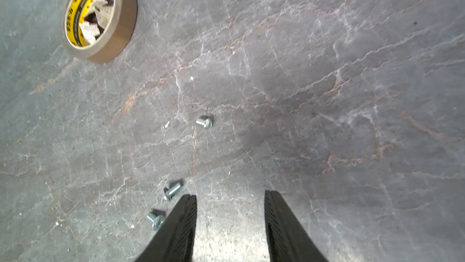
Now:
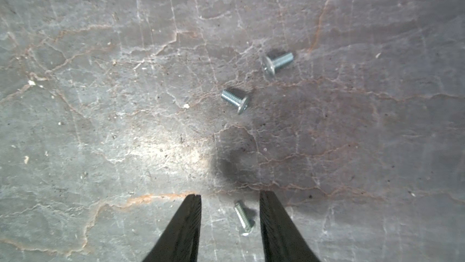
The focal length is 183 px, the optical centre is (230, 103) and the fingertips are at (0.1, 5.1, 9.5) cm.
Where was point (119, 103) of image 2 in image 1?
[98, 230]
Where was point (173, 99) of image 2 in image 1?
[125, 223]
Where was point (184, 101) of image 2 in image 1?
[131, 223]
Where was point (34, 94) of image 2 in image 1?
[57, 231]
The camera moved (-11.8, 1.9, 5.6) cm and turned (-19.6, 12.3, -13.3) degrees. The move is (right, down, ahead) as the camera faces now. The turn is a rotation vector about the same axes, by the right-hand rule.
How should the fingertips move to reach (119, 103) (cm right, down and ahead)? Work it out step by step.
In image 1: (98, 230)
Lens distortion: small
Corrected for the turn = (98, 230) rotated by (19.6, -12.3, 13.3) degrees = (32, 131)
Parallax in x = 32 - 119 = -87 px
Pixels from centre = 32 - 230 = -198 px
Depth = (focal length * move right - pixels from centre * move ahead) / parallax = (183 * (-11.8) - (-198) * 5.6) / (-87) = (-2159.4 - (-1108.8)) / (-87) = -1050.6 / (-87) = 12.1 cm
Right of the camera = (x - centre x) * depth / focal length = (119 - 230) * 12.1 / 183 = -7.3 cm
Down from the camera = (y - centre y) * depth / focal length = (103 - 103) * 12.1 / 183 = 0.0 cm
From the fingertips = (right, down, depth) - fingertips = (-7.3, 0.0, 12.1) - (0.1, 5.1, 9.5) = (-7.4, -5.1, 2.6) cm
Between the fingers? no
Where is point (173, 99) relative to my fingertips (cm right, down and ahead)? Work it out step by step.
In image 1: (125, 223)
Lens distortion: small
Corrected for the turn = (125, 223) rotated by (19.6, -12.3, 13.3) degrees = (65, 129)
Parallax in x = 65 - 173 = -108 px
Pixels from centre = 65 - 230 = -165 px
Depth = (focal length * move right - pixels from centre * move ahead) / parallax = (183 * (-11.8) - (-165) * 5.6) / (-108) = (-2159.4 - (-924)) / (-108) = -1235.4 / (-108) = 11.4 cm
Right of the camera = (x - centre x) * depth / focal length = (173 - 230) * 11.4 / 183 = -3.6 cm
Down from the camera = (y - centre y) * depth / focal length = (99 - 103) * 11.4 / 183 = -0.2 cm
From the fingertips = (right, down, depth) - fingertips = (-3.6, -0.2, 11.4) - (0.1, 5.1, 9.5) = (-3.7, -5.3, 1.9) cm
Between the fingers? no
